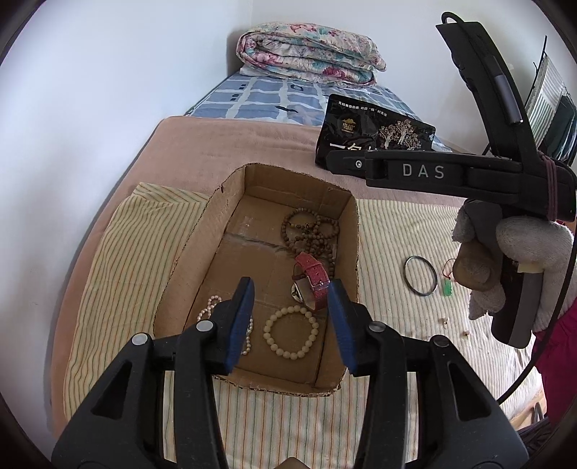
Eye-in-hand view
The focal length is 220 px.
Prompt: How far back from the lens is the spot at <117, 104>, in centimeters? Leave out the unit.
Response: 27.8

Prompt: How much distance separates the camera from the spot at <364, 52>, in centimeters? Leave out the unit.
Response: 77.3

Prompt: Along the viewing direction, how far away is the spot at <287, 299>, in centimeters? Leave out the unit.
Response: 25.2

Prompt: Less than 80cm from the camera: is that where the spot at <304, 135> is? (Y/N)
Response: Y

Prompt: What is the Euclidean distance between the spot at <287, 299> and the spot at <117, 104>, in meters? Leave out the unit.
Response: 0.456

